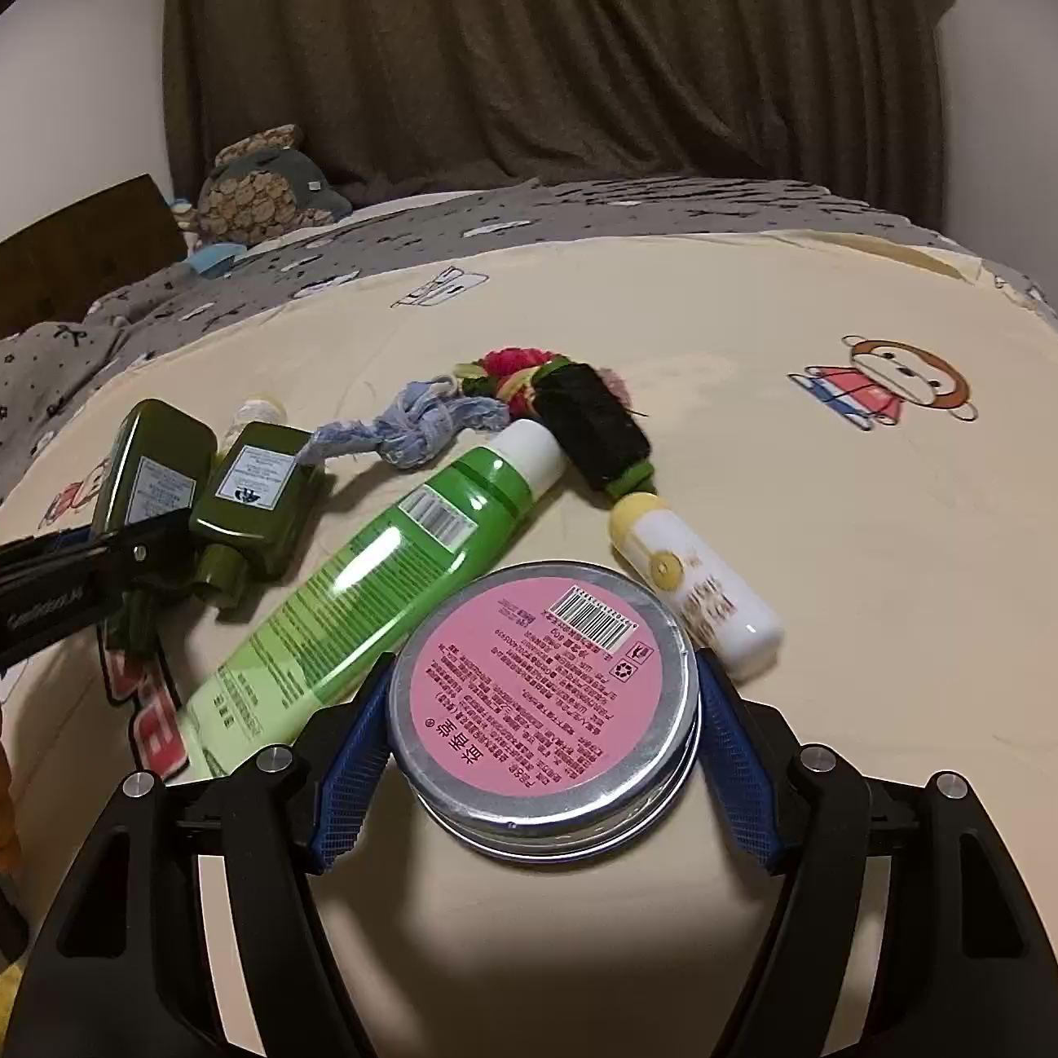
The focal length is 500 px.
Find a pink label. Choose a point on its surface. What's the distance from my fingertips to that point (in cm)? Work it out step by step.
Where the fingertips would meet: at (543, 674), depth ≈ 12.9 cm
Pink label: at (542, 700), depth ≈ 9.4 cm
Ahead = object depth − fingertip depth = 9.4 − 12.9 = -3.5 cm
Right of the fingertips ≈ -0.1 cm
Down from the fingertips ≈ -0.5 cm
Distance = √(ahead² + right² + down²) = √((-3.5)² + (-0.1)² + (-0.5)²) = 3.5 cm
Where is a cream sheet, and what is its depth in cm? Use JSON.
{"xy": [908, 570], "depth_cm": 13.0}
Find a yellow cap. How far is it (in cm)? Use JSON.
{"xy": [635, 513], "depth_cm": 14.7}
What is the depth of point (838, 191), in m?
1.046
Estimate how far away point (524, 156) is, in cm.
110.8
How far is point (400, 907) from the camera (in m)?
0.089
